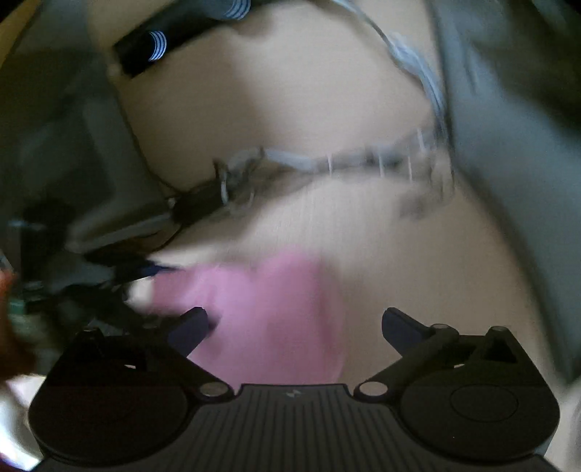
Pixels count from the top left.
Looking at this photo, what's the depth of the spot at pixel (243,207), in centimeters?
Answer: about 44.8 cm
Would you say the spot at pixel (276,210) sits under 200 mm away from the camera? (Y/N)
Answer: N
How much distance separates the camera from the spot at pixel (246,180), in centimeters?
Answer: about 44.6 cm
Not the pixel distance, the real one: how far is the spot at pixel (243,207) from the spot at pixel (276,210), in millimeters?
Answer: about 72 mm
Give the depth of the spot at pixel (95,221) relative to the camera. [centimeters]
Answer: about 32.3 cm
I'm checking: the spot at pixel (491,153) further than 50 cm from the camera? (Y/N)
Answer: N
